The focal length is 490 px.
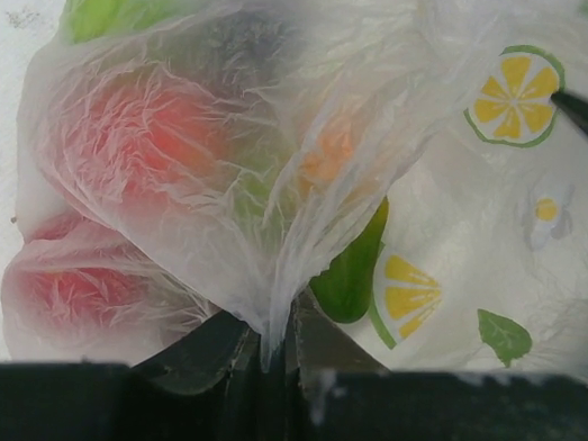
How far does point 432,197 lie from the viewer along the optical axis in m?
0.344

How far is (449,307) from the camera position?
0.340 metres

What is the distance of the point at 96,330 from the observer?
29.6cm

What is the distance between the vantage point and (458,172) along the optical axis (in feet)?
1.139

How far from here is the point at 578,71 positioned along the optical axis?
0.344 metres

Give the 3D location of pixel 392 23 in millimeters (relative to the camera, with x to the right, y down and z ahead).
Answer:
(68, -135, 334)

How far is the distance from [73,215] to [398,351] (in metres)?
0.235

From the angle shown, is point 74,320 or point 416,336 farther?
point 416,336

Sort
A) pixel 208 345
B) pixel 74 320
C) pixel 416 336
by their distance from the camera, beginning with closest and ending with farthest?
1. pixel 208 345
2. pixel 74 320
3. pixel 416 336

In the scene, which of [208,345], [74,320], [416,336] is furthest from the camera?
[416,336]

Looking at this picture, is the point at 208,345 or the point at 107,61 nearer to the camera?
the point at 208,345

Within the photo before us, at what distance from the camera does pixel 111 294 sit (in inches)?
11.45

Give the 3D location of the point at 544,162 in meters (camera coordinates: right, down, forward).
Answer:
(0.179, -0.041, 0.344)

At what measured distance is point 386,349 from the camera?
0.328 m

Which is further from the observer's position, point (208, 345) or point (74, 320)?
point (74, 320)

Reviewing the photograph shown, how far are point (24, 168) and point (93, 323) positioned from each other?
4.46 inches

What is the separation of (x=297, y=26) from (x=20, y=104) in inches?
7.48

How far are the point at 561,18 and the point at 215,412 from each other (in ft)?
1.246

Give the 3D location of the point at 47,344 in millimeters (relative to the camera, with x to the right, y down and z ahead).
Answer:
(-158, 80, 310)

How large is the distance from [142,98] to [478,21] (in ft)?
0.769

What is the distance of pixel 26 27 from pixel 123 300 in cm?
19.2

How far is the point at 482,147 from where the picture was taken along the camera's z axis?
345mm

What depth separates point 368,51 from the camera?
1.097ft
